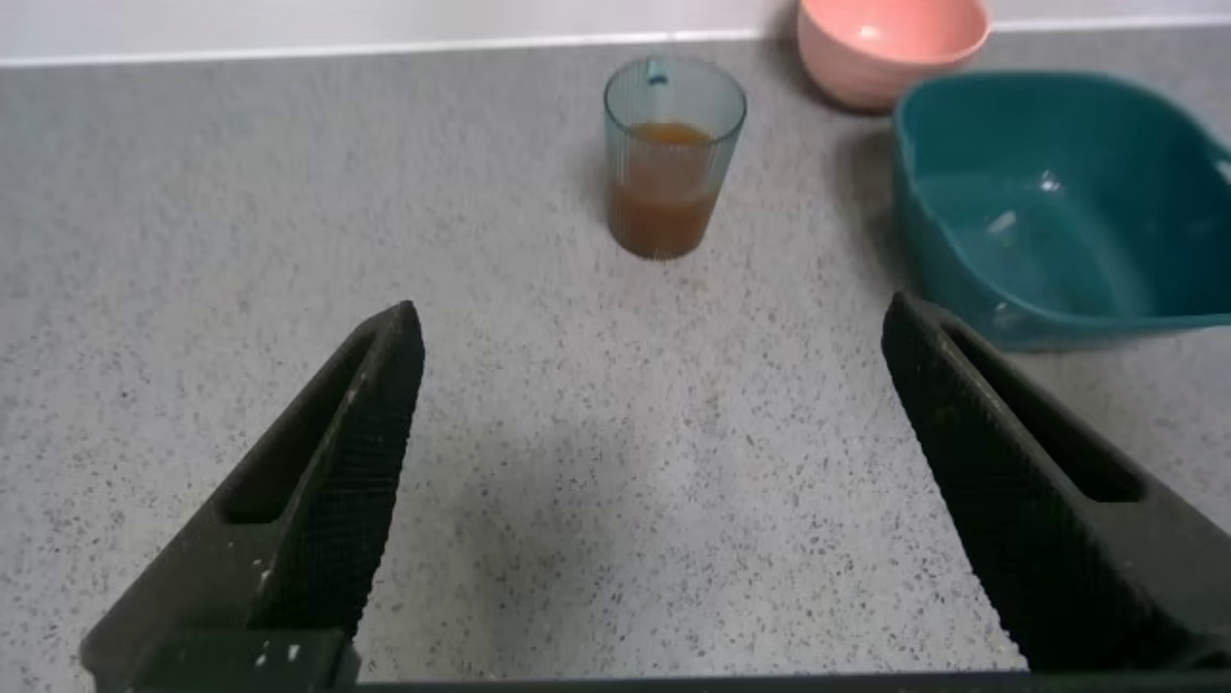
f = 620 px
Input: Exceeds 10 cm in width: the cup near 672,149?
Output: No
